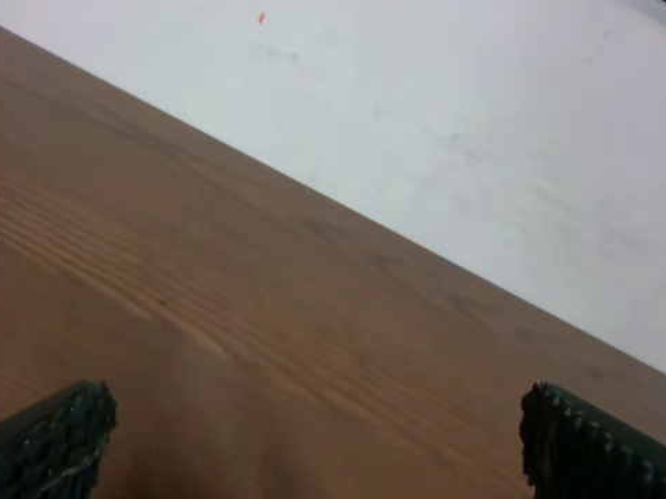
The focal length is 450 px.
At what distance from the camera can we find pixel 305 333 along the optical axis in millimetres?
379

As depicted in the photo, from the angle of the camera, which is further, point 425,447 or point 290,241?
point 290,241

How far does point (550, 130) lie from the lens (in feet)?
1.790

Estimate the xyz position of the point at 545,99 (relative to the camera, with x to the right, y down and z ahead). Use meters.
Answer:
(0.248, -0.176, 0.532)

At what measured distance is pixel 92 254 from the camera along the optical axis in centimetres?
33.6

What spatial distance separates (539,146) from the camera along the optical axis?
21.84 inches

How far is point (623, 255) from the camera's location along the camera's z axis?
1.958ft

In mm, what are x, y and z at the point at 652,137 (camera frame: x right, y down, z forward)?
(373, -131, 534)

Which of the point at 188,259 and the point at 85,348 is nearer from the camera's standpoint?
the point at 85,348

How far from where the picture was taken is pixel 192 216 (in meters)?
0.437

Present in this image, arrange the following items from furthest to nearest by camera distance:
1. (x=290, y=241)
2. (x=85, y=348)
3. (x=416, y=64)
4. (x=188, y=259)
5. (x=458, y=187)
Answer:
(x=458, y=187) > (x=416, y=64) > (x=290, y=241) > (x=188, y=259) > (x=85, y=348)

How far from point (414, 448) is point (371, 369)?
7.1 cm

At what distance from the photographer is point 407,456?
0.322m

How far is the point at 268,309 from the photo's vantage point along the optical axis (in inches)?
14.91

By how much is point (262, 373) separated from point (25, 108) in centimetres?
38.1

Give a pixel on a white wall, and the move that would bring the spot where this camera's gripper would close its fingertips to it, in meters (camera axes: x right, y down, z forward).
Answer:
[496,154], offset (0.206, -0.152, 0.471)

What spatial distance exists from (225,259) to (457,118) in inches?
13.18

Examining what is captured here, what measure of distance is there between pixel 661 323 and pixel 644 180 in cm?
21.4
